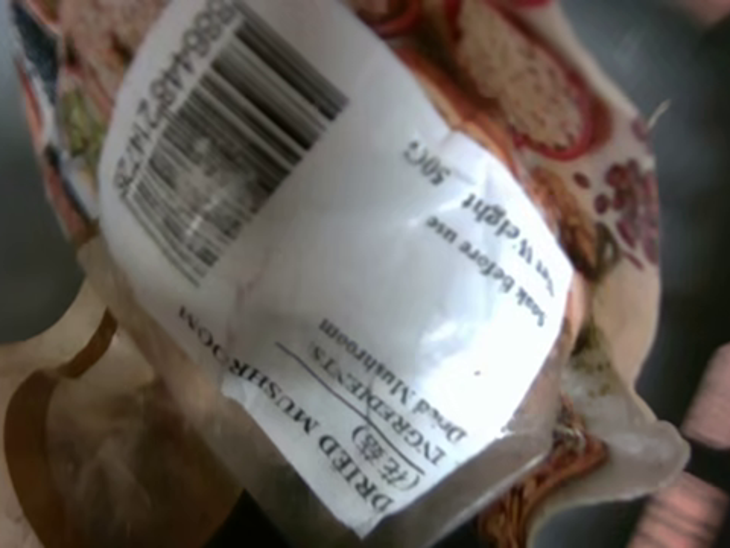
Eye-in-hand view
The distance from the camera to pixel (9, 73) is 121 mm.
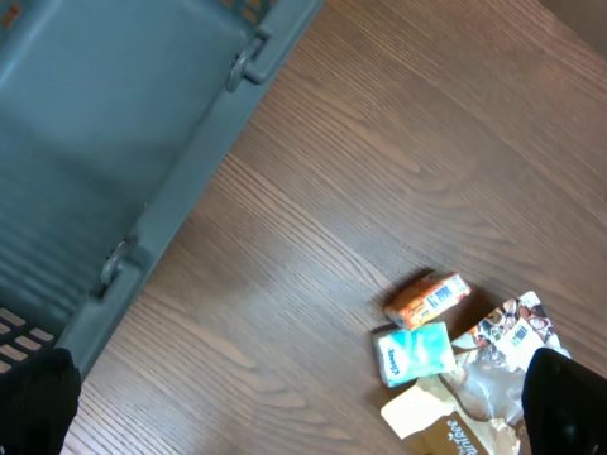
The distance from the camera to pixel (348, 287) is 455 mm.
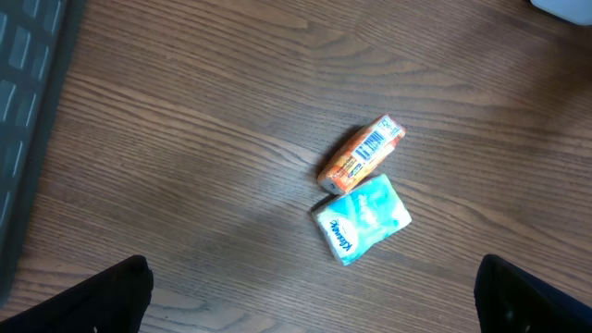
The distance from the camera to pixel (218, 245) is 275 mm.
